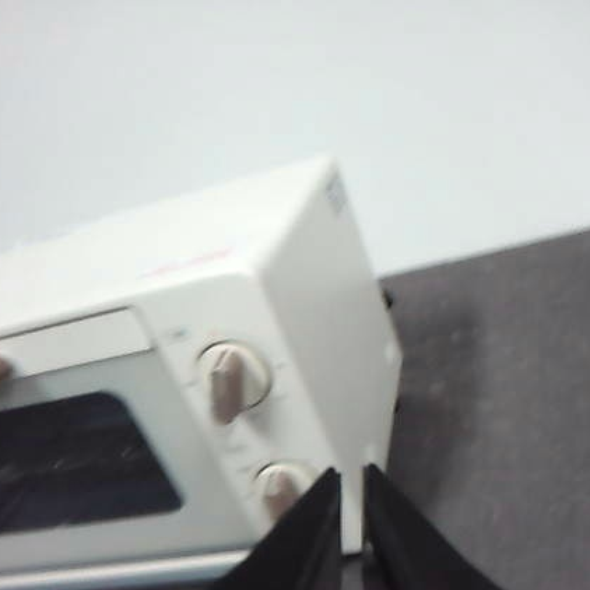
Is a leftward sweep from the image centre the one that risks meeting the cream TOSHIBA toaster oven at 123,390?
Yes.
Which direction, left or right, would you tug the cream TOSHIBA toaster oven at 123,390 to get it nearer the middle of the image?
Right.
